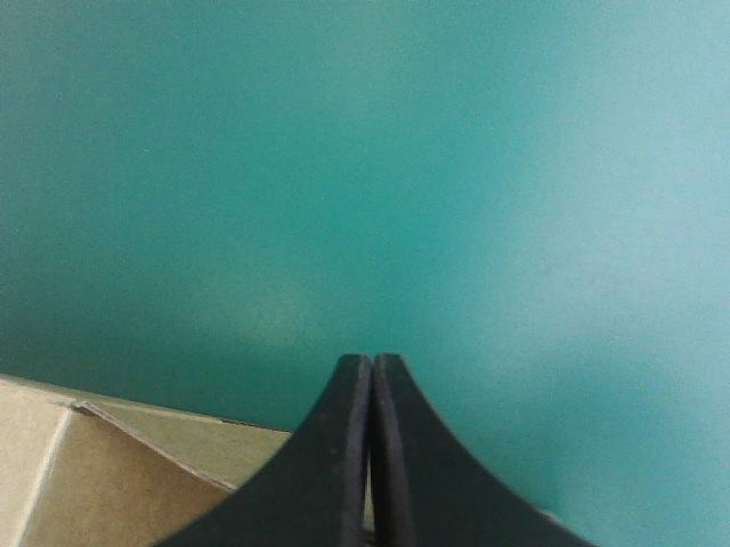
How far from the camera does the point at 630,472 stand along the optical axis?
252 mm

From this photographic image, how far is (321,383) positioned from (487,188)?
144mm

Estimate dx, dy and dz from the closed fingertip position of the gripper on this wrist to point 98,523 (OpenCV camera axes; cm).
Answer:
(-7.6, 4.6, 3.9)

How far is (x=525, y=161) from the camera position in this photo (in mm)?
296

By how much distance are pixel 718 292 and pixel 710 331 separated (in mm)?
17

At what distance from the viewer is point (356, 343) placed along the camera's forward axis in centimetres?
32.0

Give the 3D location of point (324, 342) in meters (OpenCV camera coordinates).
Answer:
(-0.023, 0.056, 0.327)

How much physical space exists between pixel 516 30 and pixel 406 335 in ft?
0.58

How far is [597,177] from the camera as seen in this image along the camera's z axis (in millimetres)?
278

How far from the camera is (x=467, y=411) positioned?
28.7 cm

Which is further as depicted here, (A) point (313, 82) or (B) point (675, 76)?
(A) point (313, 82)

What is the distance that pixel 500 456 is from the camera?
27.7cm

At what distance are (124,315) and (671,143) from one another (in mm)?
345

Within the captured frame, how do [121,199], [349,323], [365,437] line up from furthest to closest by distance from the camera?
[121,199], [349,323], [365,437]

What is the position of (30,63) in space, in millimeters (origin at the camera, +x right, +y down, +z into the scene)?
(-279, -154, 477)

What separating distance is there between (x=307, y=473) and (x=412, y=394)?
2.9cm

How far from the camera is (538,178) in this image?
29.1 centimetres

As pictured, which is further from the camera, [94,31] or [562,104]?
[94,31]

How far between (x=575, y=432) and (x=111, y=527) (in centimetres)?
19.9

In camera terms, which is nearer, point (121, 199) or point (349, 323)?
point (349, 323)

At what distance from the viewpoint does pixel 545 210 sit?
28.7 cm

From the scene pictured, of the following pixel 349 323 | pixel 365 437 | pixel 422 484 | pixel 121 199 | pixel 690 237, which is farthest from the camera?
pixel 121 199

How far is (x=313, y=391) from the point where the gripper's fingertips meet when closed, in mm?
210

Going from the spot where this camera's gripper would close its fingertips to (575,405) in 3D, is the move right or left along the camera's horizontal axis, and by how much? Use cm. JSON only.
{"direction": "right", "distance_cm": 9.8}

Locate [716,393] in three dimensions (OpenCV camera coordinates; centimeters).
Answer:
(15.1, 6.3, 24.3)

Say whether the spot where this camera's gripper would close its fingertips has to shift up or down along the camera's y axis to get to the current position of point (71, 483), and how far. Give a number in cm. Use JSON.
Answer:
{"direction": "down", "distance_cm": 3.3}

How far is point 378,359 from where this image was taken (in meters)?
0.12
